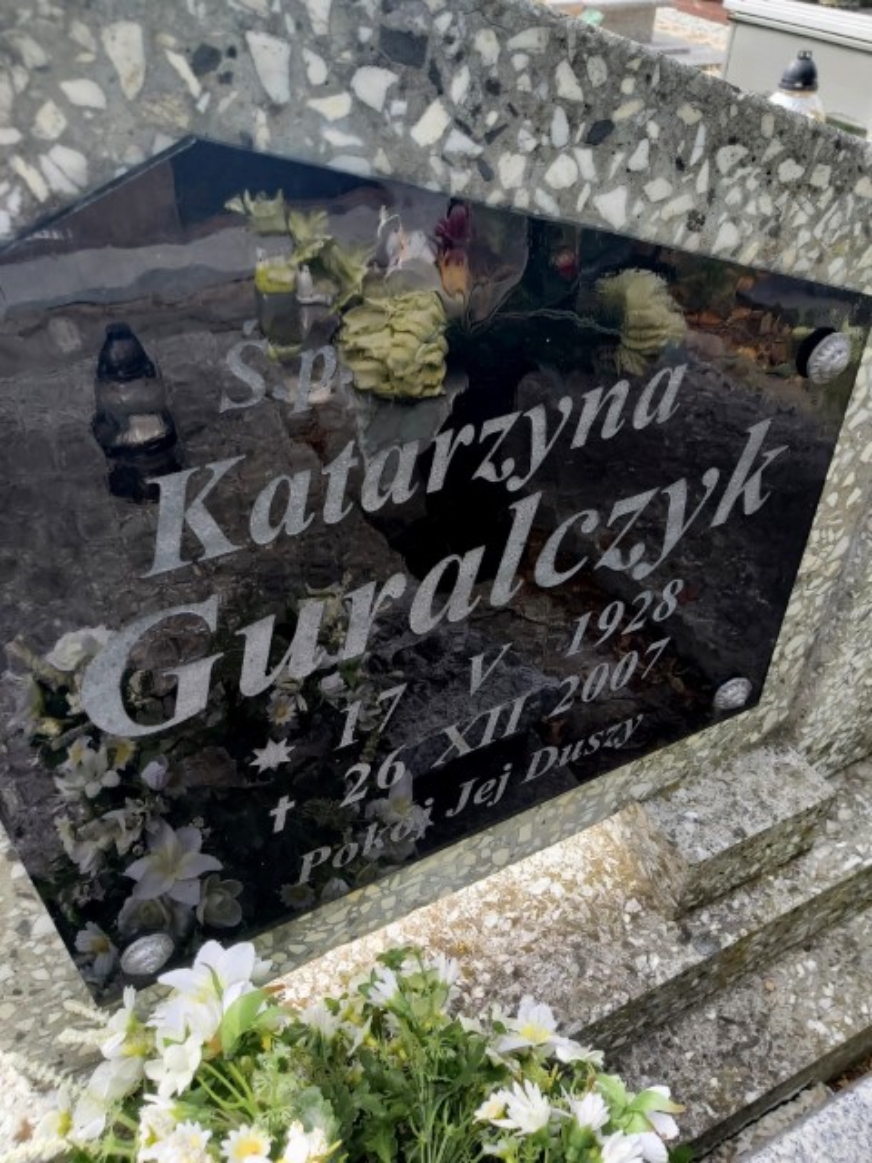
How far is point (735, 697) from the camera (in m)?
0.62
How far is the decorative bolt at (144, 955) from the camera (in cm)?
48.0
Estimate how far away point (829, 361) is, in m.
0.47
